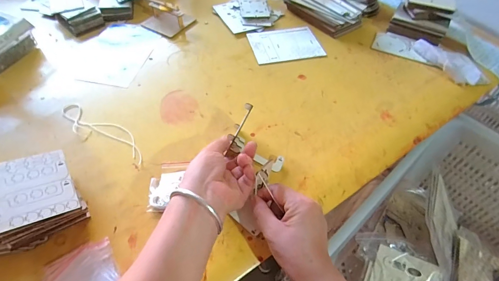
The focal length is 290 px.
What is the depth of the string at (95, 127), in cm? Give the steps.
Opposite edges: (61, 110), (142, 155)
Actual size ≈ 15.9 cm
Size in pixels = sqrt((142 - 61)^2 + (155 - 110)^2) = 93 px
Depth = focal length * actual size / size in pixels = 290 * 15.9 / 93 = 49.6 cm
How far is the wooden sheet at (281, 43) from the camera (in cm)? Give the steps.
Opposite edges: (251, 49), (317, 40)
Actual size ≈ 15.3 cm
Size in pixels = sqrt((317 - 251)^2 + (49 - 40)^2) = 67 px
Depth = focal length * actual size / size in pixels = 290 * 15.3 / 67 = 66.2 cm
